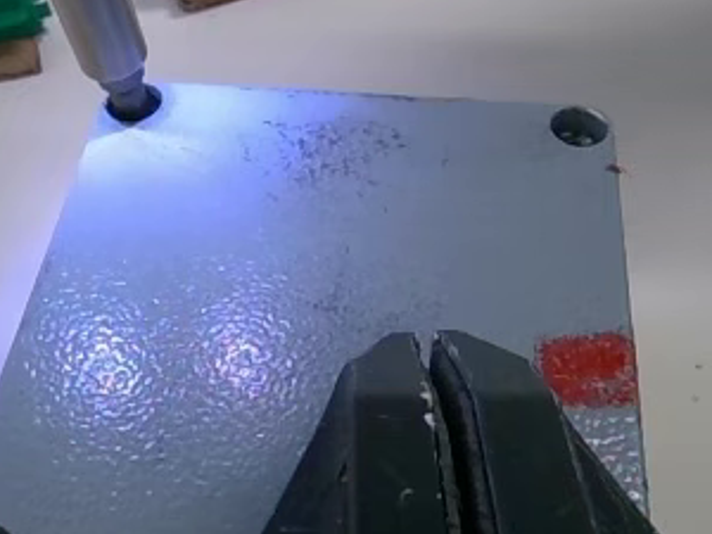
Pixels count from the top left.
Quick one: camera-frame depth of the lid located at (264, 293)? 0.115 m.
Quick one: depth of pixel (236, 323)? 0.113 m.
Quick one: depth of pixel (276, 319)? 0.113 m.
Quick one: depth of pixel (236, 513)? 0.097 m.
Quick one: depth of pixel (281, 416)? 0.105 m.
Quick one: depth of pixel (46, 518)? 0.097 m.
